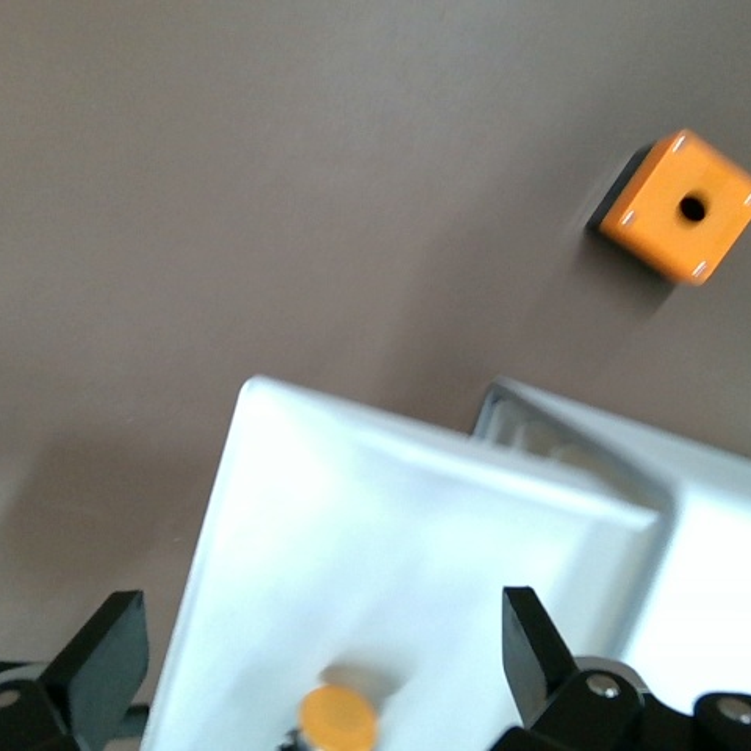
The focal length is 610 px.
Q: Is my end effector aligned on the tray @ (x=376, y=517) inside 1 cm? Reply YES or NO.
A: NO
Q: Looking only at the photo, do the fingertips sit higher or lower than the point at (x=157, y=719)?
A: Higher.
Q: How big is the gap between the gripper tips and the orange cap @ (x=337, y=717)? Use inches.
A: roughly 6.5 in
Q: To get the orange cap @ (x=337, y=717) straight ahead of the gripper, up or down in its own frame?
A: Down.
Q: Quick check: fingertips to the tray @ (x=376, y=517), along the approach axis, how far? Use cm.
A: About 11.6 cm.
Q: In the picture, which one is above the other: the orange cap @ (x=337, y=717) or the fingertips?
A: The fingertips.
